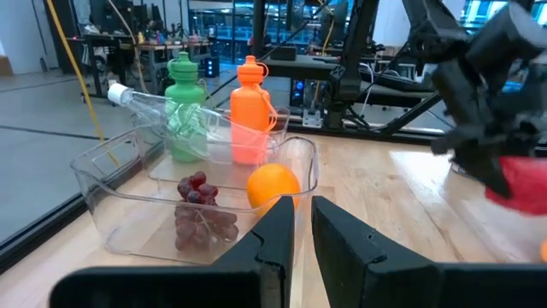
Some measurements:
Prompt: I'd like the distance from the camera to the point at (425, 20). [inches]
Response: 17.1

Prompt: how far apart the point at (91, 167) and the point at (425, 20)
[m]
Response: 0.515

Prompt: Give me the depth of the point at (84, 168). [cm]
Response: 29.3

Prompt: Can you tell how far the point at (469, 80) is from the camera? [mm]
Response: 391

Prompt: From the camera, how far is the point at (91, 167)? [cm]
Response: 30.7

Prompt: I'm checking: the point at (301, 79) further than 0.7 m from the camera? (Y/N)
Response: Y

